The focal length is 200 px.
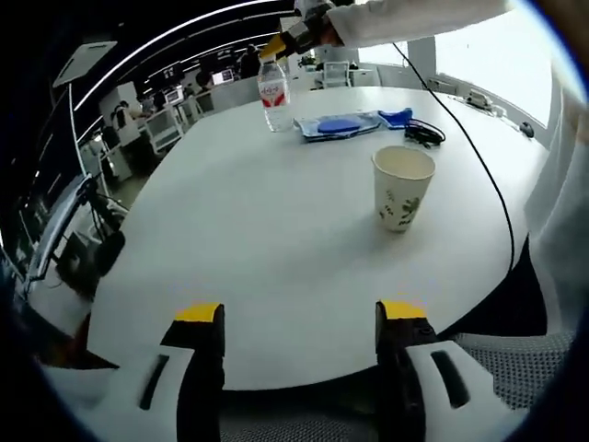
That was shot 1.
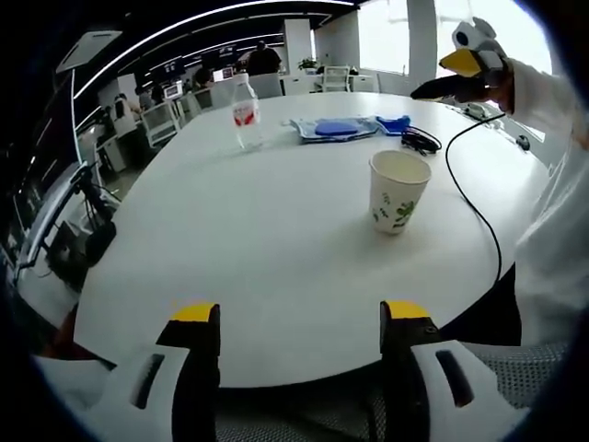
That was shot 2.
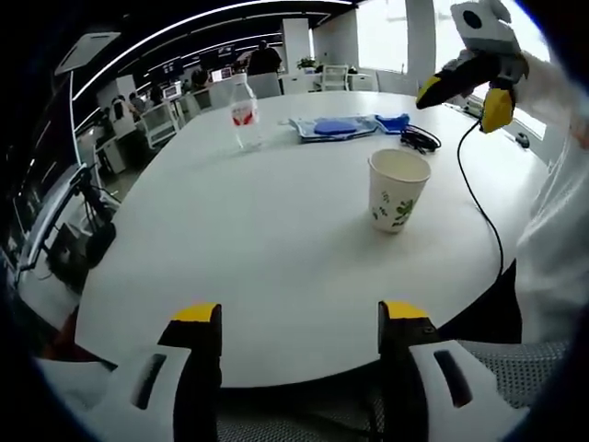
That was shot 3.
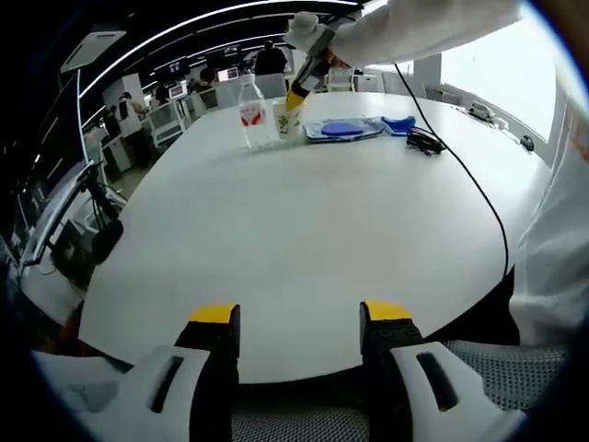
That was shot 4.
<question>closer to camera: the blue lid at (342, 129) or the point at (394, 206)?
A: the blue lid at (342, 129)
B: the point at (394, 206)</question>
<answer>B</answer>
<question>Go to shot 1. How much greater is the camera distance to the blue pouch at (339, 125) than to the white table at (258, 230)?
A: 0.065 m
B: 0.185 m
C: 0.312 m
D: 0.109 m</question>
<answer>B</answer>
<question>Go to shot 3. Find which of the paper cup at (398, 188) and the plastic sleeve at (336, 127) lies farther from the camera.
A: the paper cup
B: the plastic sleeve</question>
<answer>B</answer>
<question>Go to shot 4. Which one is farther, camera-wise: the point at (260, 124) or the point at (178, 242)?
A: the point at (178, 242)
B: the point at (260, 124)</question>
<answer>B</answer>
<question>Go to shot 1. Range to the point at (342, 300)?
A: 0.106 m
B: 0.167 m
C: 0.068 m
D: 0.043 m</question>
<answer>B</answer>
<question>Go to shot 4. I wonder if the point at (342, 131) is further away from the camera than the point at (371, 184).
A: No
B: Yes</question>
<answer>B</answer>
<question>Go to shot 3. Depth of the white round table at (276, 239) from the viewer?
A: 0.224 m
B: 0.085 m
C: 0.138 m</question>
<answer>A</answer>
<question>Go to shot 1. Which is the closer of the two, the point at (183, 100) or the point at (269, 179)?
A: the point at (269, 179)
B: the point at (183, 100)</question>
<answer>A</answer>
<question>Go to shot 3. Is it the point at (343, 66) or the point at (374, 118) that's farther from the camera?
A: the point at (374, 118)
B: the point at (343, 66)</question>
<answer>B</answer>
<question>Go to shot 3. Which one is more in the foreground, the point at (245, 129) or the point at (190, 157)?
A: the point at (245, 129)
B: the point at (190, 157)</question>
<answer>A</answer>
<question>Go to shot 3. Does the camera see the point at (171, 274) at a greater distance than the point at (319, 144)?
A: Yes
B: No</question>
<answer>B</answer>
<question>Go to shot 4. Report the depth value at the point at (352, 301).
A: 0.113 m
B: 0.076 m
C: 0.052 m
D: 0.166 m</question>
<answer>D</answer>
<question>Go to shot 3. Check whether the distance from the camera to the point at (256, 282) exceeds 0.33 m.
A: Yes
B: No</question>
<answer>B</answer>
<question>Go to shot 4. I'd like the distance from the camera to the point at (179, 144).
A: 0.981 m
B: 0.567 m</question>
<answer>B</answer>
